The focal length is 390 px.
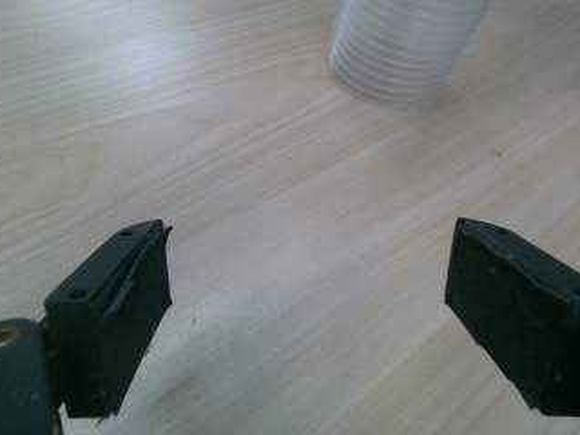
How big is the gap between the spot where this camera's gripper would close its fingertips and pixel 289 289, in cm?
4.0

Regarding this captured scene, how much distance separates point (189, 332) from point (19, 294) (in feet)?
0.199

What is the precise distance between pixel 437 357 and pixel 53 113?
0.638 feet

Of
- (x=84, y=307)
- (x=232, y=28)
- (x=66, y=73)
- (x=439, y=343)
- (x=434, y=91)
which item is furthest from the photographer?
(x=232, y=28)

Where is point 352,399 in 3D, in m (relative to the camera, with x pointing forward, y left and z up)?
(0.131, -0.020, -0.060)

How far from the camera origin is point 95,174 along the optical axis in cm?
16.3

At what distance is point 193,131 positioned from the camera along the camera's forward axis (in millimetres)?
185

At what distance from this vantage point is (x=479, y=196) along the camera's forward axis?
0.630 feet

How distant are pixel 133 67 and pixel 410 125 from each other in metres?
0.151

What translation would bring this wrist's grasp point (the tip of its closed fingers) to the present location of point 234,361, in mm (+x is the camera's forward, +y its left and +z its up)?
(17, 22, -41)

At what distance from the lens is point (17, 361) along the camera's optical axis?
5.8cm

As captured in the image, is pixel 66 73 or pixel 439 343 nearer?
pixel 439 343

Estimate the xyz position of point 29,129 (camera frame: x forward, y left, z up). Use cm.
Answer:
(17.0, 11.7, 4.0)

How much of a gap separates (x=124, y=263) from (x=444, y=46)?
7.25 inches

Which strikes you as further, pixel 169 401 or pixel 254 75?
pixel 254 75

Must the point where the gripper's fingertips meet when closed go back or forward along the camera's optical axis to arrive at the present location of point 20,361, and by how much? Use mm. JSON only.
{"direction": "back", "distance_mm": 56}

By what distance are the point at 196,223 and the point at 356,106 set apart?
4.43 inches

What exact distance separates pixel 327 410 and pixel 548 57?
283mm

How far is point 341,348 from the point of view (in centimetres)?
13.9

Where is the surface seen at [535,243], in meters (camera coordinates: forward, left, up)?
(0.182, -0.110, -0.012)

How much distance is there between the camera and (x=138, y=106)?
189 mm

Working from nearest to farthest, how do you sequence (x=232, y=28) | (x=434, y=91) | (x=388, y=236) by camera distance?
(x=388, y=236) → (x=434, y=91) → (x=232, y=28)

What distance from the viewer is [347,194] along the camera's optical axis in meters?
0.179

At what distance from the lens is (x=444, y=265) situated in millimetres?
167

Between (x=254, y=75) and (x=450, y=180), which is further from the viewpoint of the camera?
(x=254, y=75)

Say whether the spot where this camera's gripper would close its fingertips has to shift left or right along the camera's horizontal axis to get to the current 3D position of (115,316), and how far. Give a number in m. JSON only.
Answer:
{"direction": "left", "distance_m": 0.036}

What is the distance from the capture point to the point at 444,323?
15.2 cm
